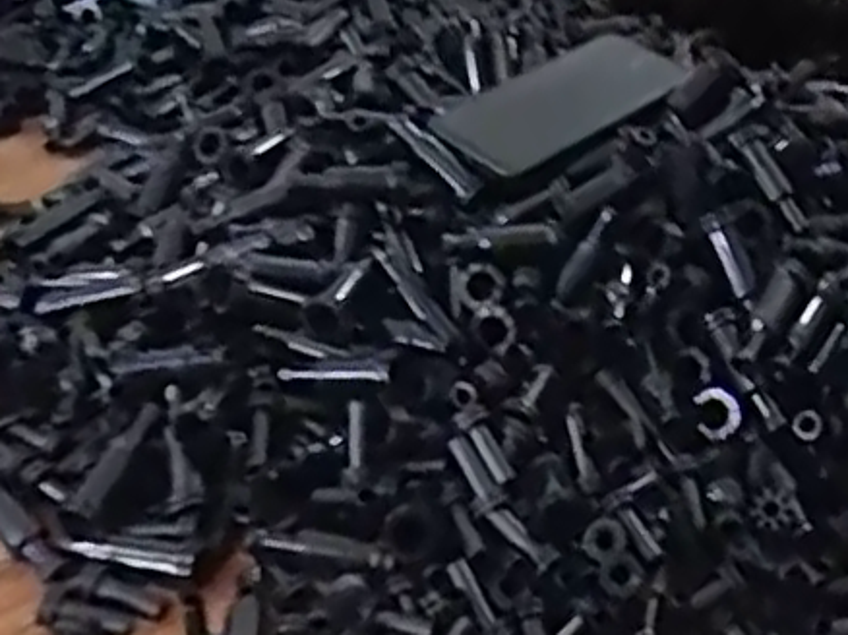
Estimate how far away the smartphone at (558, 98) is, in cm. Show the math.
Edges: (461, 153), (659, 54)
Actual size across the line of sight ≈ 13.4 cm
Apparent size = √((659 - 461)² + (153 - 54)²) = 221 px
Focal length ≈ 1150 px
Depth = focal length × actual size / apparent size = 1150 × 13.4 / 221 = 69.7 cm
